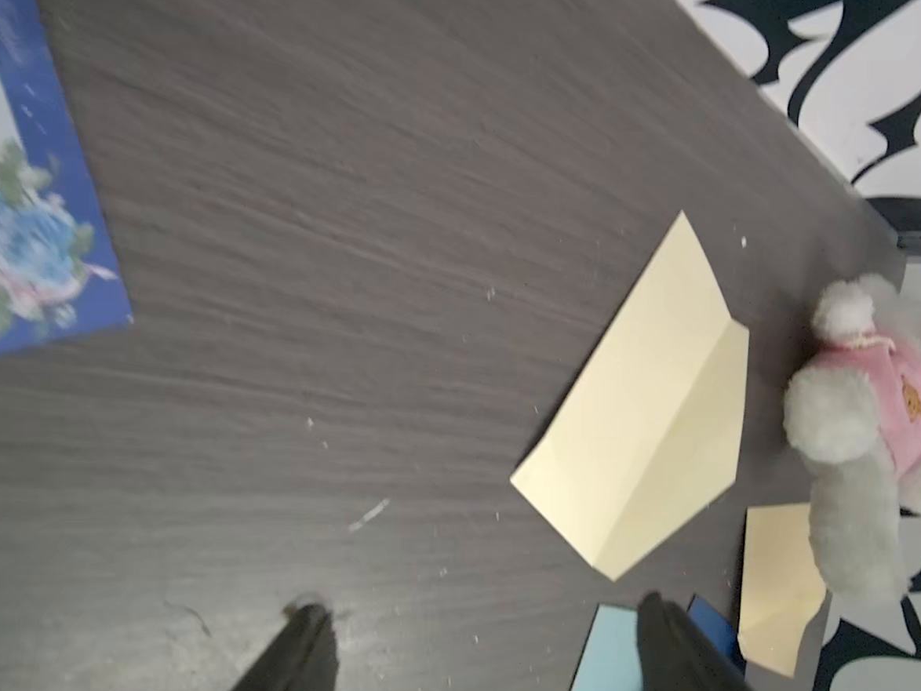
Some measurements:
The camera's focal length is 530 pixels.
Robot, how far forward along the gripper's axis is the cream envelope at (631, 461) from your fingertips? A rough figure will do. 23 cm
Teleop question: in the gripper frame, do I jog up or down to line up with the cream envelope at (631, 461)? down
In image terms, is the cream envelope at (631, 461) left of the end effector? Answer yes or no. no
